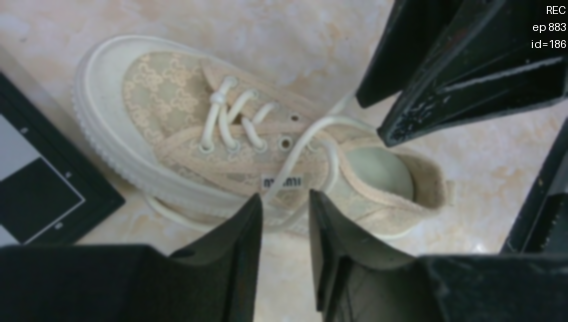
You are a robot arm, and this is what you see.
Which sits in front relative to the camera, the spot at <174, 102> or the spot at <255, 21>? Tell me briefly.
Should be the spot at <174, 102>.

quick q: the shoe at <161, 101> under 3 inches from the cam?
no

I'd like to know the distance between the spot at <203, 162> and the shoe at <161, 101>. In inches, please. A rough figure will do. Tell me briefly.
About 2 inches apart.

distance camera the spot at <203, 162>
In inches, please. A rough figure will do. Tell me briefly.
I'd estimate 7 inches.

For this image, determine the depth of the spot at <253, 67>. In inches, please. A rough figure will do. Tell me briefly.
Depth: 10 inches.

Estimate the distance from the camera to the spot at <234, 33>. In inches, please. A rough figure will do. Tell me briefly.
The depth is 10 inches.

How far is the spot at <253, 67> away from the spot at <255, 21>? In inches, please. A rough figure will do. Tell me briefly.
About 2 inches apart.

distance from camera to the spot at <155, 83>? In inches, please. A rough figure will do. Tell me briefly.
I'd estimate 7 inches.

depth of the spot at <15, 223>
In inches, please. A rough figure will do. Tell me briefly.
6 inches, roughly.

